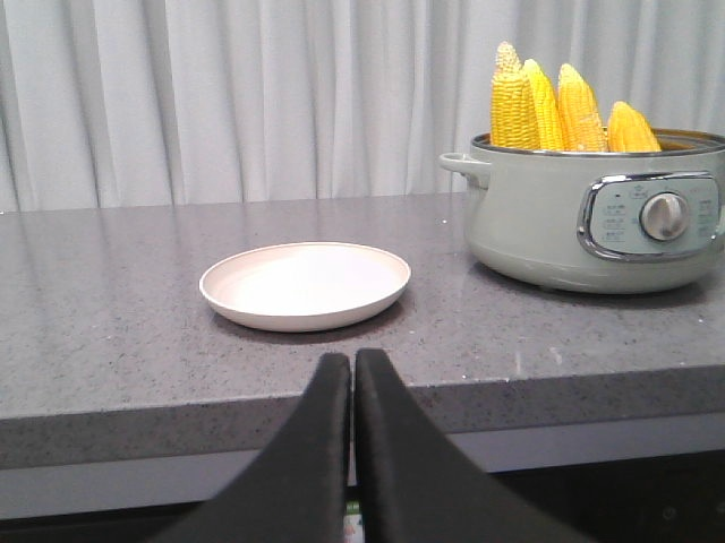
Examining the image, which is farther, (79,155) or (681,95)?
(681,95)

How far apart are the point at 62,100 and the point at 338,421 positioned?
983mm

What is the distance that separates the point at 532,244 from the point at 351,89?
0.52 metres

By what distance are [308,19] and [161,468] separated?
746 millimetres

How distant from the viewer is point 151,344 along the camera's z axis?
459 millimetres

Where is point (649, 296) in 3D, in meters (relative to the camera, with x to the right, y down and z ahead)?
(0.275, 0.044, 0.518)

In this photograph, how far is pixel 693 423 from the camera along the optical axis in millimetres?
426

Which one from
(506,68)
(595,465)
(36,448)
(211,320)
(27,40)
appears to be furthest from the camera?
(27,40)

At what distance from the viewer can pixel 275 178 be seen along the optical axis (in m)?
0.98

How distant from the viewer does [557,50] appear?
962mm

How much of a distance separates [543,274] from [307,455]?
0.47 m

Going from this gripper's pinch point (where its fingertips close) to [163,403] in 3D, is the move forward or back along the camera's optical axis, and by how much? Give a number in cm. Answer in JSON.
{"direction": "forward", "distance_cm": 25.5}

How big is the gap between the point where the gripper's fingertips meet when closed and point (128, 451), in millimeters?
318

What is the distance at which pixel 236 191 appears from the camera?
98.0cm

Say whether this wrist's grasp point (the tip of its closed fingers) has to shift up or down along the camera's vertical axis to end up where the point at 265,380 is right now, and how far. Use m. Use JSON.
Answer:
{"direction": "down", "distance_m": 0.063}

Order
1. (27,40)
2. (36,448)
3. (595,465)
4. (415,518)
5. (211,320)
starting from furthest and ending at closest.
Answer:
(27,40)
(211,320)
(595,465)
(36,448)
(415,518)

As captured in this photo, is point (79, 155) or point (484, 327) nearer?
point (484, 327)

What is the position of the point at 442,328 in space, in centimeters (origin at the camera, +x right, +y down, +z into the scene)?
(7.8, 6.7, 47.0)

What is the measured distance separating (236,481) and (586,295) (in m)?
0.51

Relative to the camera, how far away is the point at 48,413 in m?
0.37

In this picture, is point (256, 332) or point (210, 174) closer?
point (256, 332)

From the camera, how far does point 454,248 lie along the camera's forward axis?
68.4 centimetres

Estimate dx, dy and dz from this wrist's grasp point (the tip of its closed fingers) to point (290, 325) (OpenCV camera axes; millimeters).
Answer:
(-46, 30, 322)

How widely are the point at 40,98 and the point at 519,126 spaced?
760mm

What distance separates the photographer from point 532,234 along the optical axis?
503mm

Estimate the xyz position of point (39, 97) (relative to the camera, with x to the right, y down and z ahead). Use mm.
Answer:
(-493, -241, 905)

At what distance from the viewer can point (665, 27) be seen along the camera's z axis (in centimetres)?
96.8
